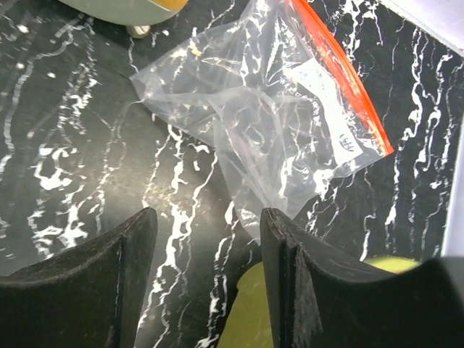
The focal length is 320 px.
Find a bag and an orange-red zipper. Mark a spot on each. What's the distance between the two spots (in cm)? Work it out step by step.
Bag: at (255, 86), depth ≈ 37.5 cm
Orange-red zipper: at (351, 86), depth ≈ 39.5 cm
Difference in the image plane ≈ 12.4 cm
Depth difference = 39.5 - 37.5 = 2.0 cm
Distance = √(difference in the image plane² + depth difference²) = √(12.4² + 2.0²) = 12.6 cm
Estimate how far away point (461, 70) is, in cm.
51.1
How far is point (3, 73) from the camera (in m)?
0.28
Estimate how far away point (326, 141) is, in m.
0.41
